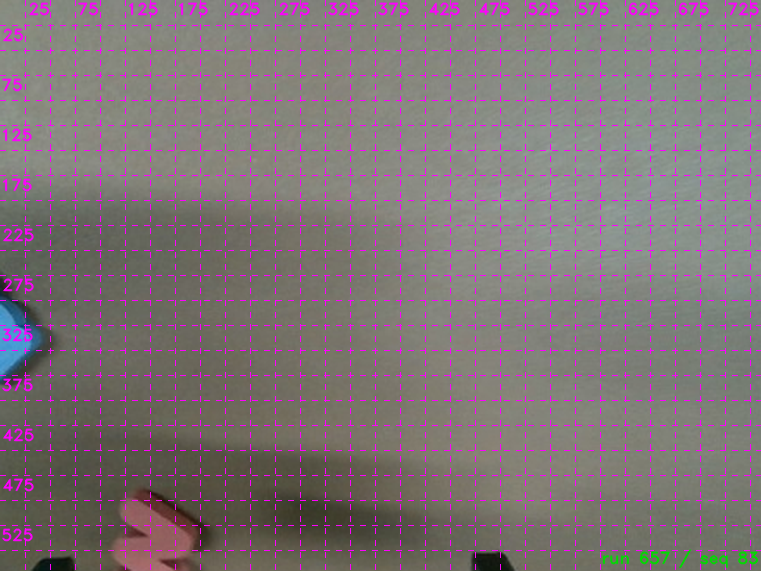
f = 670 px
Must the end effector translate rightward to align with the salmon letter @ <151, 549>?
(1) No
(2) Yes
1
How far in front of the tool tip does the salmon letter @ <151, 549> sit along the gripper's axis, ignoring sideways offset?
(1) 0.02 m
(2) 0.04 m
2
